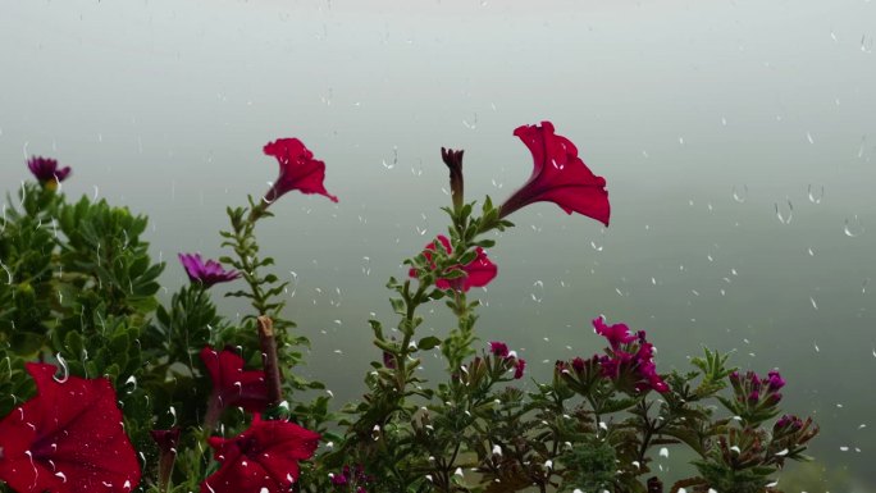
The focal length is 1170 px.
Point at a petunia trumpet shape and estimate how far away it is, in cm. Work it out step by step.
Location: (559, 177)
Edge pixels: (514, 133), (607, 223)
Size in the image = sqrt((607 - 514)^2 + (223 - 133)^2) = 129 px
Real size: about 7.3 cm
Distance from the camera = focal length * real size / size in the image = 1170 * 7.3 / 129 = 66.2 cm
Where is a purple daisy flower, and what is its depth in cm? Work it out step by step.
Location: (206, 270)
Edge pixels: (179, 260), (236, 278)
Size in the image = sqrt((236 - 179)^2 + (278 - 260)^2) = 60 px
Real size: about 3.7 cm
Distance from the camera = focal length * real size / size in the image = 1170 * 3.7 / 60 = 72.2 cm
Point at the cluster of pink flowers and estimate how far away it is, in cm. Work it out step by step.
Location: (617, 361)
Edge pixels: (557, 361), (656, 366)
Size in the image = sqrt((656 - 557)^2 + (366 - 361)^2) = 99 px
Real size: about 5.7 cm
Distance from the camera = focal length * real size / size in the image = 1170 * 5.7 / 99 = 67.4 cm
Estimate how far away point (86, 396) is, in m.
0.528
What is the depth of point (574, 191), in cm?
66.2
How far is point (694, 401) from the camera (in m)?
0.706
